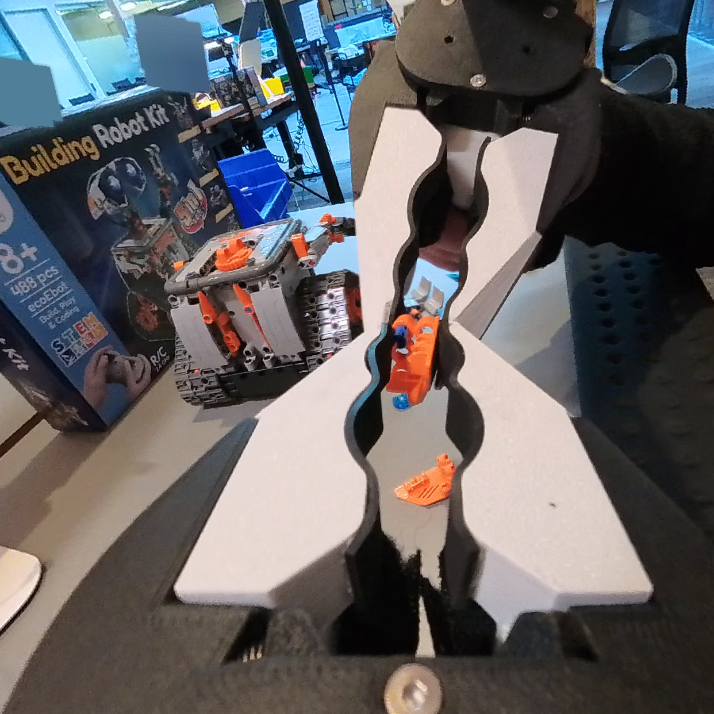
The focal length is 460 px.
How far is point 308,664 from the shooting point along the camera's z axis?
52 millimetres

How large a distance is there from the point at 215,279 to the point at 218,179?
0.309m

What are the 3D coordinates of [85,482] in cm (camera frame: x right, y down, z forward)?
(-20.8, 9.9, 39.2)

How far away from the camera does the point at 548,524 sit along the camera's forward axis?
0.068 meters

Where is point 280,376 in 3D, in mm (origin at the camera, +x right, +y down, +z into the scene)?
(-57, 17, 382)

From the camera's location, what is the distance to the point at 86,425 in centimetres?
44.0

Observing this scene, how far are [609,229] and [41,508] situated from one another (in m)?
0.471

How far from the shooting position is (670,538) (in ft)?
0.207

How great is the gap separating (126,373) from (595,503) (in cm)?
46.6

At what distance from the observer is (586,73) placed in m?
0.168

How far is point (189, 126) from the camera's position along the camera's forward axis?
55.8cm

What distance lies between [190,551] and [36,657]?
0.064 ft

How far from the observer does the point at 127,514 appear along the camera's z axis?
0.348 meters

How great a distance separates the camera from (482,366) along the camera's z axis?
0.353ft

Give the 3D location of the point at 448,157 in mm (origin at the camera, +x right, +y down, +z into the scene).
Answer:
(40, -83, 193)

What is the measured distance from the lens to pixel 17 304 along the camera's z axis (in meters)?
0.380
